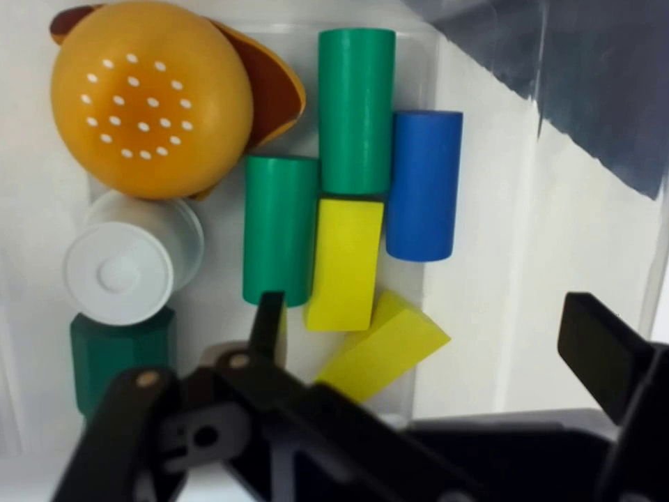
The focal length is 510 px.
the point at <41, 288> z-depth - 21.6 cm.
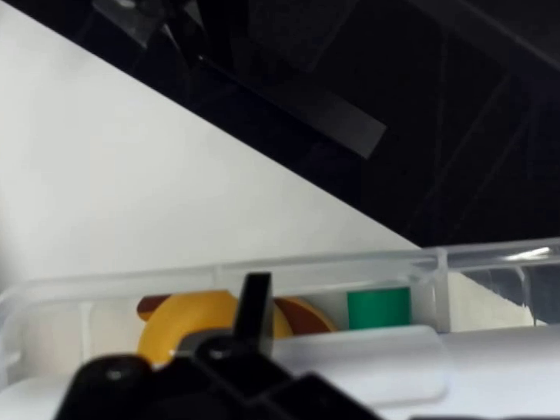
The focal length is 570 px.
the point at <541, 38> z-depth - 13.0 cm.
